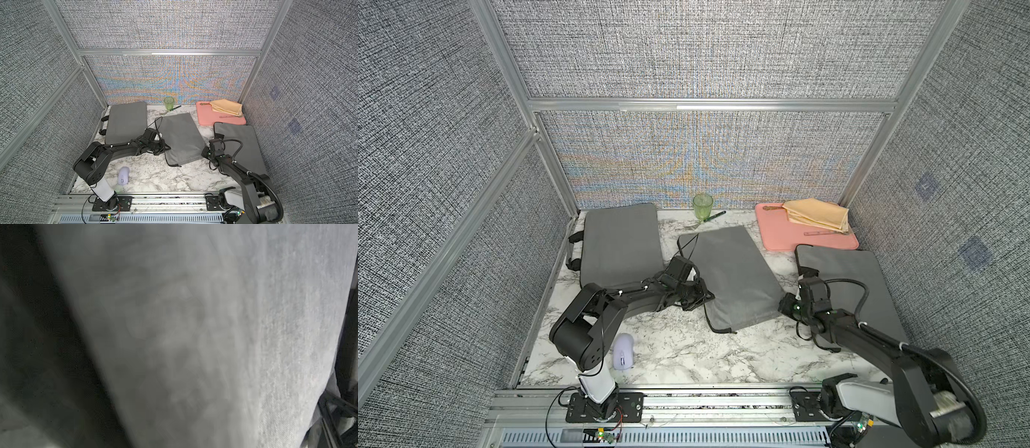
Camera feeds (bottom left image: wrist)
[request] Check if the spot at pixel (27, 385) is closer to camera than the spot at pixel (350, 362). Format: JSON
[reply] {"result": true}
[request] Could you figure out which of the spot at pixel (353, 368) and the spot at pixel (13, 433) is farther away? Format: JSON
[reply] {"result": "spot at pixel (353, 368)"}
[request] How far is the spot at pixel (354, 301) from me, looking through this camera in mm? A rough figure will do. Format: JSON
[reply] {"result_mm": 282}
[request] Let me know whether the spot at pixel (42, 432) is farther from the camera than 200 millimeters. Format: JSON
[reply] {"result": false}
